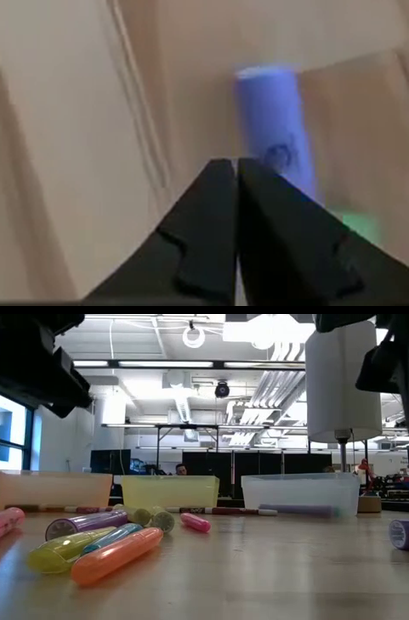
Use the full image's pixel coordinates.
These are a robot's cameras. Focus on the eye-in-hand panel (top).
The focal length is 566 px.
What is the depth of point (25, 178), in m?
0.188
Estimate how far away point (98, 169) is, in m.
0.185
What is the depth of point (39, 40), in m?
0.182
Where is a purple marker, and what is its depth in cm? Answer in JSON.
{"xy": [275, 129], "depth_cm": 16.4}
